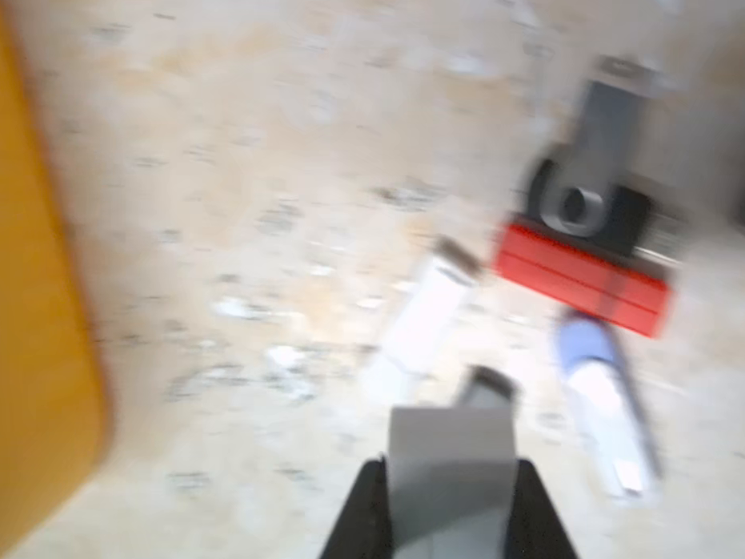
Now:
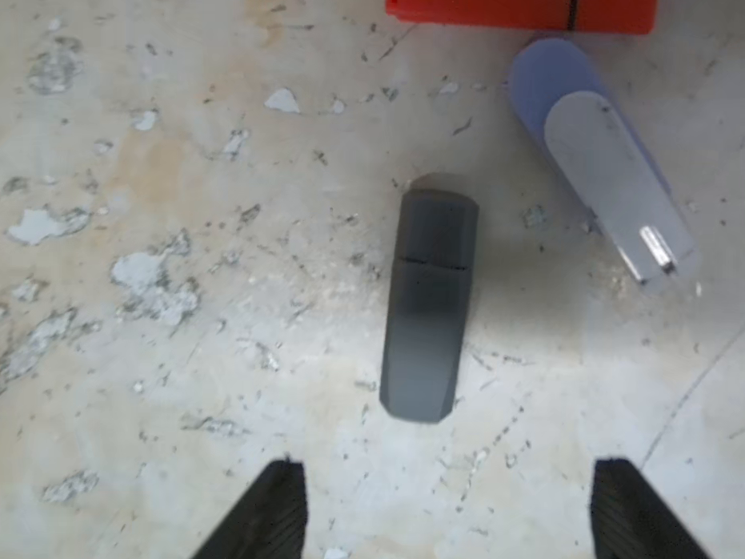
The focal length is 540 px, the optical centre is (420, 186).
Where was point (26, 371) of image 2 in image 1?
[192, 394]
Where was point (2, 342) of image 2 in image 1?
[184, 370]
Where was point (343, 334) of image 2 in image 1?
hidden
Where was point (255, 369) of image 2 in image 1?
[338, 450]
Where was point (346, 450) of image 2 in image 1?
hidden
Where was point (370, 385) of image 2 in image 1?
hidden
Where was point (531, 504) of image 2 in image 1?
out of view
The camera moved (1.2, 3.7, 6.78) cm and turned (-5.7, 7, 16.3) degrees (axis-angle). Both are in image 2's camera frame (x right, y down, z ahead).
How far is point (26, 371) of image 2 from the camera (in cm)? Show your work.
In image 1: (192, 394)
Lens distortion: small, but non-square pixels can throw off triangulation
Depth ≈ 14.9 cm
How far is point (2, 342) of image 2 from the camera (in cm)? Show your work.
In image 1: (184, 370)
Lens distortion: small, but non-square pixels can throw off triangulation
Depth ≈ 14.7 cm
